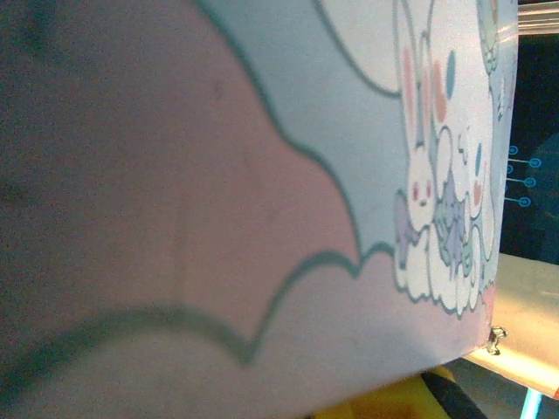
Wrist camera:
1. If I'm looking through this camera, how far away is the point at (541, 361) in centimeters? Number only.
37.9
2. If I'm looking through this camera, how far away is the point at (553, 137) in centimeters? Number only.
59.6
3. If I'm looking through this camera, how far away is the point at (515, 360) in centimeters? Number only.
39.6
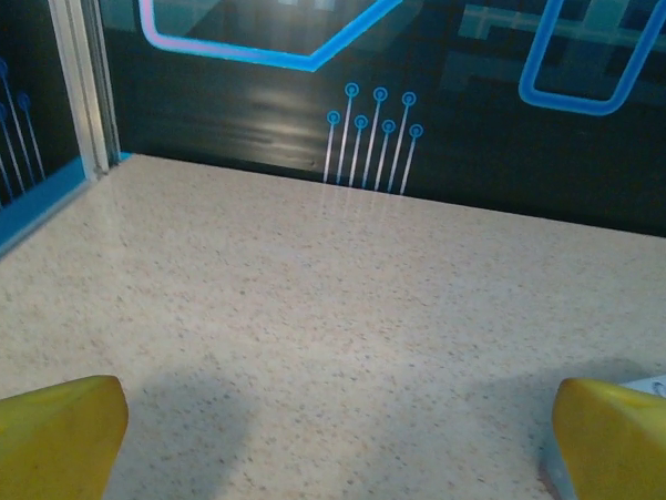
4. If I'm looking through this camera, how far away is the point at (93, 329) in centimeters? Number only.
33.6
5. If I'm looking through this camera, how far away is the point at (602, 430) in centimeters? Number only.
7.8
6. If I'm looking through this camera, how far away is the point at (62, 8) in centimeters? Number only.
48.2
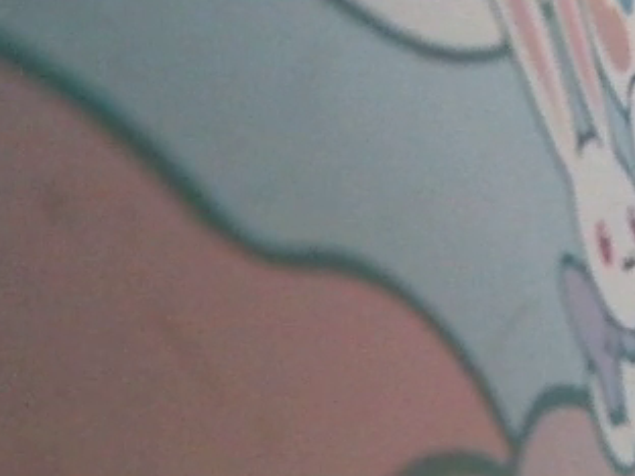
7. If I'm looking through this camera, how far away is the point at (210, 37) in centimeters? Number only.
4.4
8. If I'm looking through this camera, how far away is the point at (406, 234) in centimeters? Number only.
5.1
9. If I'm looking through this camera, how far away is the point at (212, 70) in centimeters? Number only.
4.3
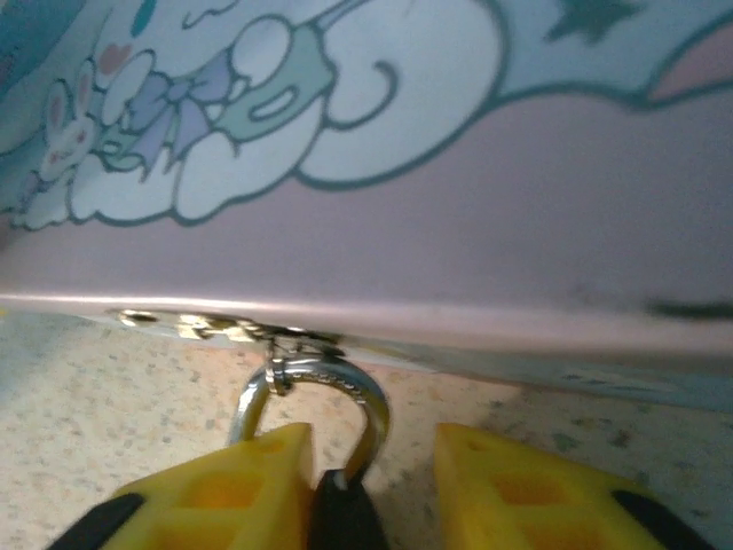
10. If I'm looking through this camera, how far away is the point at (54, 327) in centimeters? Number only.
19.8
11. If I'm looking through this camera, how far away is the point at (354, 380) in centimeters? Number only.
7.5
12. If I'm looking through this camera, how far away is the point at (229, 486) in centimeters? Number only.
7.2
